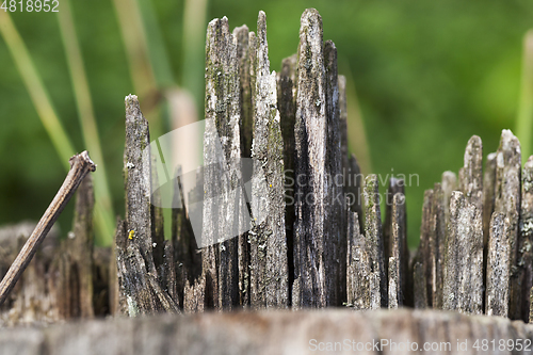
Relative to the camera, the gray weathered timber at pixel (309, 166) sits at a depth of 215 mm.
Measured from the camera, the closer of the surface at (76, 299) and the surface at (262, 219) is the surface at (262, 219).
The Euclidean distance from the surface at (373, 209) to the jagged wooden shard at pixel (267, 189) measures 37 mm.
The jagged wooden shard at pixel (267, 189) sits 208 mm from the camera.
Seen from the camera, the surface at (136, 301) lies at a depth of 209 mm.
